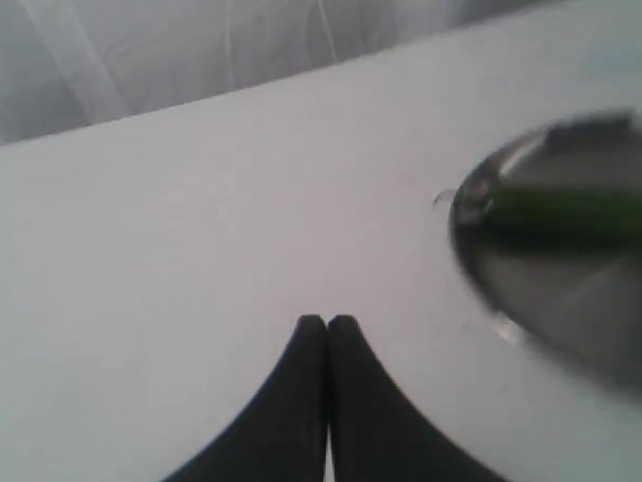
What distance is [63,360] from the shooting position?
1.228 feet

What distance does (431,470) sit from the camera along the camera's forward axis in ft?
0.210

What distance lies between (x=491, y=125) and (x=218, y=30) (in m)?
0.404

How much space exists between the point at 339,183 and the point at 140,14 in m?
0.389

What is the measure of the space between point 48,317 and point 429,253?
0.298m

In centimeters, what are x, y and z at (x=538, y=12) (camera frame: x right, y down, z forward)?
(28.3, -29.8, 67.7)

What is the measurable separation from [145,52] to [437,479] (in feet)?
2.429

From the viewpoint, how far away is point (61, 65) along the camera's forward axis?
69.3 centimetres

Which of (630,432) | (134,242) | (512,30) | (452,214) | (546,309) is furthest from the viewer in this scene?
(512,30)

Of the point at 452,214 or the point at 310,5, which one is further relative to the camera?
the point at 310,5

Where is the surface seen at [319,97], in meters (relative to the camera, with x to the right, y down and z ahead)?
(-0.001, -0.181, 0.655)

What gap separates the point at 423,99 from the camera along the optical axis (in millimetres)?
571

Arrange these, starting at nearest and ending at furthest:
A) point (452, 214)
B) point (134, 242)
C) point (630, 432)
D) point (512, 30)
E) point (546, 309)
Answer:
point (630, 432) → point (546, 309) → point (452, 214) → point (134, 242) → point (512, 30)

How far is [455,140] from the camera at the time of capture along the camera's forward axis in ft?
1.606

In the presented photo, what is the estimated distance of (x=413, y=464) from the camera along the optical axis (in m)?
0.066

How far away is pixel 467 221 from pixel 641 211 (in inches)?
4.33

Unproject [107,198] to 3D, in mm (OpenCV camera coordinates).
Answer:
(-227, -46, 558)

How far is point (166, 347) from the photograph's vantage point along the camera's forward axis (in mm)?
369

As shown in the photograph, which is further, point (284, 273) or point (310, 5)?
point (310, 5)

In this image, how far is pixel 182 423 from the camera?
1.044 ft

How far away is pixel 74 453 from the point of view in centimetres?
31.2

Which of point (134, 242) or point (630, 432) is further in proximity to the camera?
point (134, 242)

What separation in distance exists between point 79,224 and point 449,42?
50.2cm
